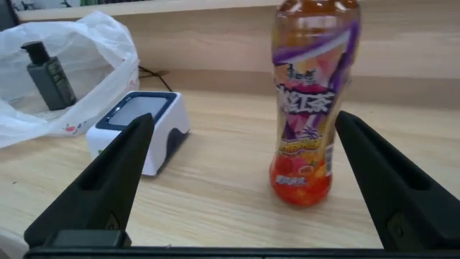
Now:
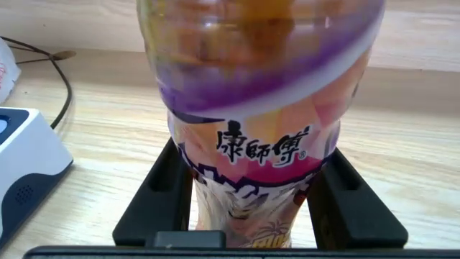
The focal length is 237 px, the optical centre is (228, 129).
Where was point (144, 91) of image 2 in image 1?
[224, 93]
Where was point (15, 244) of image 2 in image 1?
[168, 165]
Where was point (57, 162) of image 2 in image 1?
[184, 126]
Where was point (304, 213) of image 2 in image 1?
[343, 158]
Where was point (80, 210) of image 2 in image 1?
[198, 153]
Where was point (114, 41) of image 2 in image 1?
[197, 62]
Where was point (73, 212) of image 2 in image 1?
[195, 154]
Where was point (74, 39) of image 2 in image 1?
[169, 62]
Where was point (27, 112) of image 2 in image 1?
[174, 94]
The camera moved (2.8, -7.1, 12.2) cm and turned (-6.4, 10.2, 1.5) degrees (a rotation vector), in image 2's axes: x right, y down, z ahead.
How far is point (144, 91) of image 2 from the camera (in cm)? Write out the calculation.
Match in image 1: (224, 93)
Lens distortion: small
Corrected for the turn = (224, 93) rotated by (6.4, -10.2, -1.5) degrees = (179, 65)
Shift in x = 179 − 144 = 35 px
Pixels from centre = 179 − 228 = -49 px
Depth = (focal length × move right − pixels from centre × move ahead) / shift = (237 × 2.8 − (-49) × 12.2) / 35 = (663.6 − (-597.8)) / 35 = 1261.4 / 35 = 36.0 cm
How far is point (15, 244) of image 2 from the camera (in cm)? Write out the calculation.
Match in image 1: (168, 165)
Lens distortion: small
Corrected for the turn = (168, 165) rotated by (6.4, -10.2, -1.5) degrees = (122, 142)
Shift in x = 122 − 15 = 107 px
Pixels from centre = 122 − 228 = -106 px
Depth = (focal length × move right − pixels from centre × move ahead) / shift = (237 × 2.8 − (-106) × 12.2) / 107 = (663.6 − (-1293.2)) / 107 = 1956.8 / 107 = 18.3 cm
